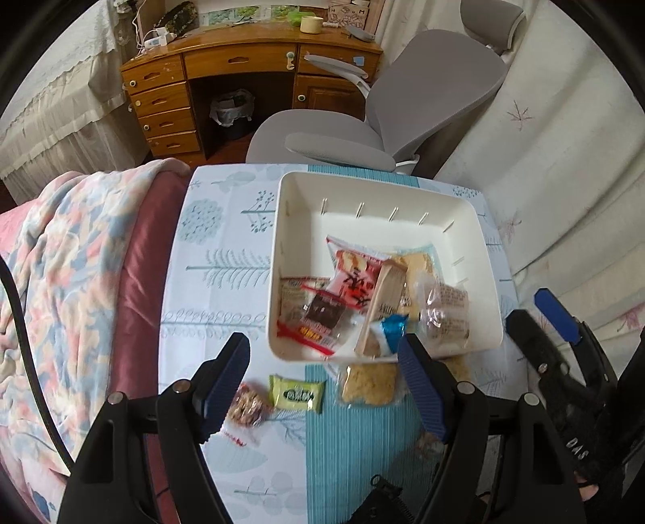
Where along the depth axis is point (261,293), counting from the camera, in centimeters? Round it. That's 34 centimeters.
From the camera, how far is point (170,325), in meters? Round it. It's about 0.30 meters away.
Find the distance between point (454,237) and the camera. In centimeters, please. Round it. Roughly 40 centimeters from the viewpoint.
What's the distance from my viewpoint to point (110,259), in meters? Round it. Close to 0.40 meters.
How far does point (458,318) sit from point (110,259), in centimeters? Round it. Straight line: 67 centimeters.
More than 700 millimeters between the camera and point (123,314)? no
